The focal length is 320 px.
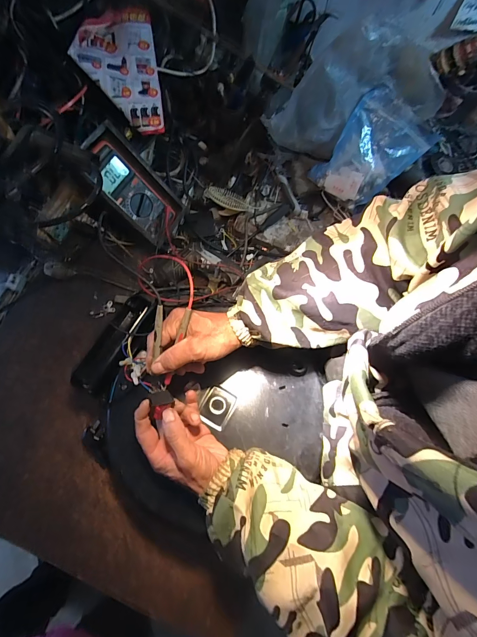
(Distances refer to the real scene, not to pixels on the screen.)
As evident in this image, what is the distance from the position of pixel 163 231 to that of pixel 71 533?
1.665 feet

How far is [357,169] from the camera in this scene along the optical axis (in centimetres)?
64.7

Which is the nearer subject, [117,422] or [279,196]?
[117,422]

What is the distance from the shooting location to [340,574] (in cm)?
32.7

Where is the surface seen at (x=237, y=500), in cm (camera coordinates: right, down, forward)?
(-0.3, 19.1, 36.1)

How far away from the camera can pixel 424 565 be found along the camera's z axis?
23.3 cm

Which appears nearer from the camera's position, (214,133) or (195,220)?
(195,220)

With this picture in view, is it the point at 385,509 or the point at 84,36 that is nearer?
the point at 385,509

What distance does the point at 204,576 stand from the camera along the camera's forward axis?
0.529 m

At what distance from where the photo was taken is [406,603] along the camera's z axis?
30.9 centimetres

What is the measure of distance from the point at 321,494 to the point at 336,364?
15.8cm

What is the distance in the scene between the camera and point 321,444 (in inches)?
18.30

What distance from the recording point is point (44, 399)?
54.7 centimetres

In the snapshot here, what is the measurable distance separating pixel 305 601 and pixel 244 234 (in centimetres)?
56.0

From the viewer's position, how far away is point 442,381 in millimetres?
261

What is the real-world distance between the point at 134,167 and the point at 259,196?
27.2cm

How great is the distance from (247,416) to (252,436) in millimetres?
28

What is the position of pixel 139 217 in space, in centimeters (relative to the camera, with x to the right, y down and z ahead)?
(-17.8, -18.4, 55.9)

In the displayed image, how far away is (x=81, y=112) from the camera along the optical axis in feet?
1.844

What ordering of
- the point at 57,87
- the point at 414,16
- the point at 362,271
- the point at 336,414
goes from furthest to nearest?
1. the point at 414,16
2. the point at 57,87
3. the point at 336,414
4. the point at 362,271

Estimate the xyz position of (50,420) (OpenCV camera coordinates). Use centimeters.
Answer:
(-31.9, 17.0, 54.2)

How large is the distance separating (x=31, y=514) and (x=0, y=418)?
15.8 centimetres

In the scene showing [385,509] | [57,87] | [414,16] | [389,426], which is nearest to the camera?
[389,426]
